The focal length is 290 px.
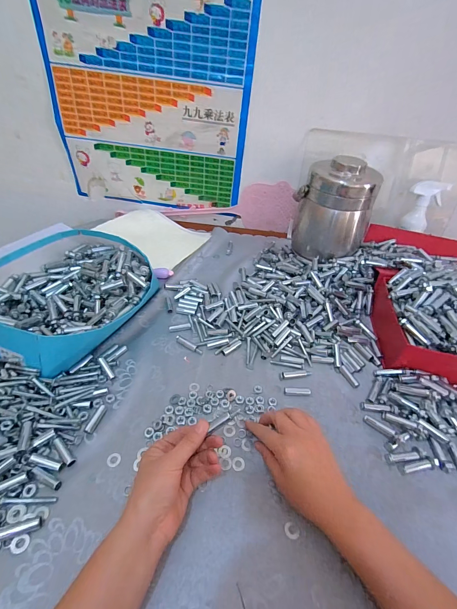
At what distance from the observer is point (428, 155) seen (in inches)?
26.43

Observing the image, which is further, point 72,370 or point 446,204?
point 446,204

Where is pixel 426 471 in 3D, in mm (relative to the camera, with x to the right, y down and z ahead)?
(257, 217, 378)

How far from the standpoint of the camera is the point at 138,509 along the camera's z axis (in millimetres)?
270

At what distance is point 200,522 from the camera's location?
32.7 cm

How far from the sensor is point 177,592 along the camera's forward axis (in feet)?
0.931

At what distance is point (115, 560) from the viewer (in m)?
0.246

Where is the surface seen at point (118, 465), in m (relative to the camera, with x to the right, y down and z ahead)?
(-0.139, 0.204, 0.367)

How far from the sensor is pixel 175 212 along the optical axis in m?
0.861

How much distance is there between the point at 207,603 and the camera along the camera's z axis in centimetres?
28.0

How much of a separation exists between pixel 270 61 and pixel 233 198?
30.4 centimetres

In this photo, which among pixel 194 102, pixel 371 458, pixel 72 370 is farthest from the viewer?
pixel 194 102

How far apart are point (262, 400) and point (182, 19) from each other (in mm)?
738

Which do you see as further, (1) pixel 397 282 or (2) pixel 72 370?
(1) pixel 397 282

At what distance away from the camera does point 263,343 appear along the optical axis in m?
0.519

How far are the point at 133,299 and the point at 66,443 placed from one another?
223 mm

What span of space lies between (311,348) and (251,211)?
0.482 metres

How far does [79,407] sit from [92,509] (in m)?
0.130

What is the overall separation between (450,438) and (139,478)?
42.0cm

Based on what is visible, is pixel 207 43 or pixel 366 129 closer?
pixel 207 43

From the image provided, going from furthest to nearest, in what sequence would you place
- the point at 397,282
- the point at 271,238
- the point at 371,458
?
the point at 271,238
the point at 397,282
the point at 371,458

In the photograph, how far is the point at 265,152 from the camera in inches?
28.58

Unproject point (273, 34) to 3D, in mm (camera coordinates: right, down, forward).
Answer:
(90, -539, 582)
